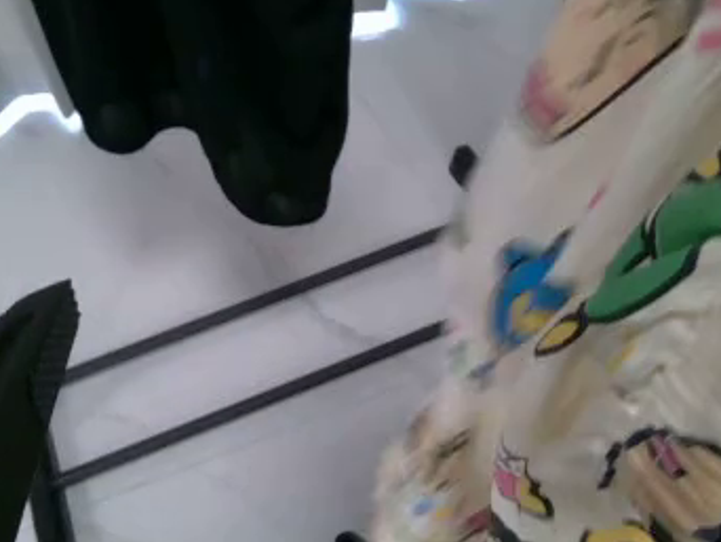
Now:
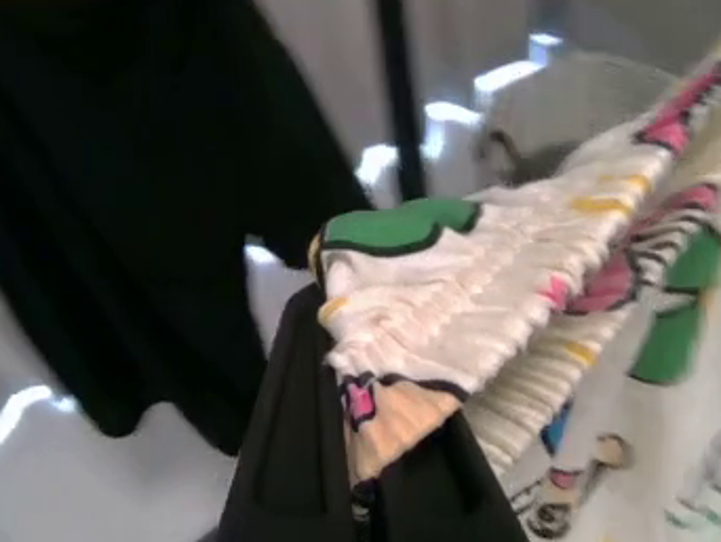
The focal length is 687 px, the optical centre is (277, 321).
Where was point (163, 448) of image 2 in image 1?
[172, 206]
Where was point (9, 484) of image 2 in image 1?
out of view
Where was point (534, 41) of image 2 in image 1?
out of view
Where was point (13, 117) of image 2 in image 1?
out of view
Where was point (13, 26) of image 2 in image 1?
out of view
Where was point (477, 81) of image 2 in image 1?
out of view
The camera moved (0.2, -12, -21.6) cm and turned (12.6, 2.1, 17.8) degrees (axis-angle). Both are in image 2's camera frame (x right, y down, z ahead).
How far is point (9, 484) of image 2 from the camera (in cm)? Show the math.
Match in image 1: out of view, so can't triangulate
Depth ≈ 129.1 cm
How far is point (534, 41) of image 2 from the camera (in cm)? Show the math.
Match in image 1: out of view, so can't triangulate
Depth ≈ 169.6 cm
